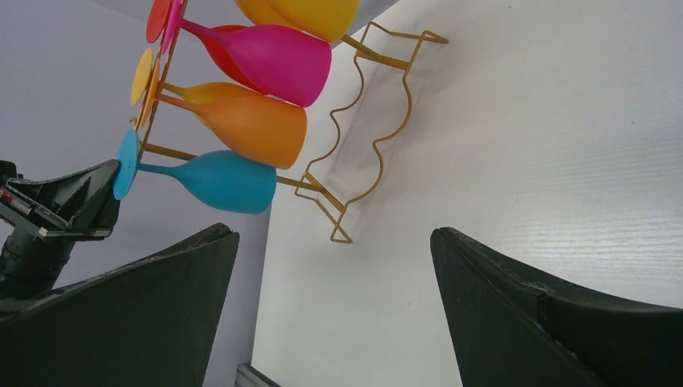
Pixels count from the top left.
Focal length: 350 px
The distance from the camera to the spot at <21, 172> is 624 millimetres.
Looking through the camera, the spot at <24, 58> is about 644 millimetres away.
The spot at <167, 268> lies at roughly 95 millimetres from the camera.
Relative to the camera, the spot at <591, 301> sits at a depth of 70 millimetres.
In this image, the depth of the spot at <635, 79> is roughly 308 millimetres.
